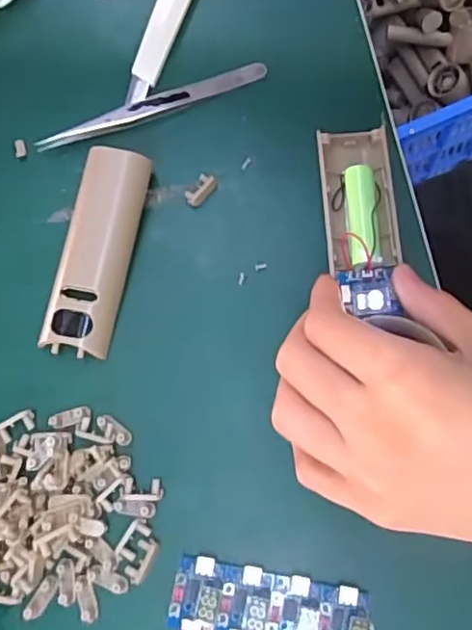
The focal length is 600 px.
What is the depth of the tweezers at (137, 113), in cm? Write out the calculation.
Edge pixels: (35, 148), (266, 66)
Real size across the line of sight ≈ 13.7 cm
Apparent size = √((266 − 35)² + (148 − 66)²) = 245 px
Depth = focal length × real size ÷ apparent size = 600 × 13.7 ÷ 245 = 33.6 cm
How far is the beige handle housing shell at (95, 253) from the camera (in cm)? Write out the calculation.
Edge pixels: (133, 151), (79, 358)
Real size across the line of sight ≈ 10.8 cm
Apparent size = √((133 − 79)² + (358 − 151)²) = 214 px
Depth = focal length × real size ÷ apparent size = 600 × 10.8 ÷ 214 = 30.3 cm
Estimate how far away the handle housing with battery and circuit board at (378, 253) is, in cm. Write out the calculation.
Edge pixels: (339, 133), (398, 336)
Real size across the line of sight ≈ 9.9 cm
Apparent size = √((398 − 339)² + (336 − 133)²) = 211 px
Depth = focal length × real size ÷ apparent size = 600 × 9.9 ÷ 211 = 28.2 cm
